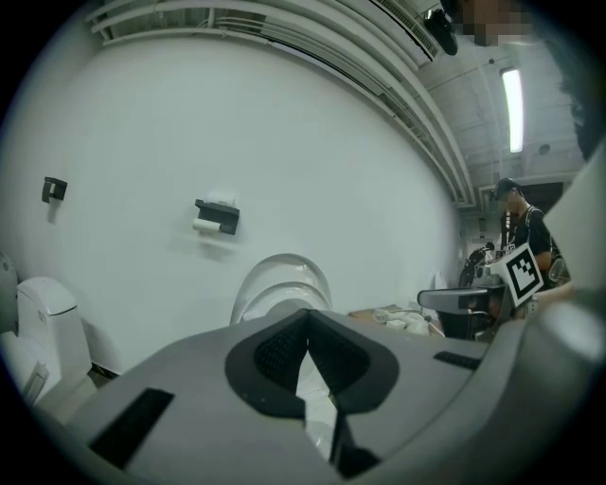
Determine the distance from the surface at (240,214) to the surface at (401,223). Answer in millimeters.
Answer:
Roughly 1246 millimeters.
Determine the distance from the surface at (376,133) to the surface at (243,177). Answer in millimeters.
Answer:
Roughly 1231 millimeters.
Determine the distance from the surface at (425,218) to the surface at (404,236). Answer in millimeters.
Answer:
Roughly 623 millimeters.
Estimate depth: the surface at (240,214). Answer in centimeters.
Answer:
Estimated at 59.3 centimeters.
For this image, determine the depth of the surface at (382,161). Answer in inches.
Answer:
40.4 inches.
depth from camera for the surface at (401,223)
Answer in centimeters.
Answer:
I'd say 111.5 centimeters.
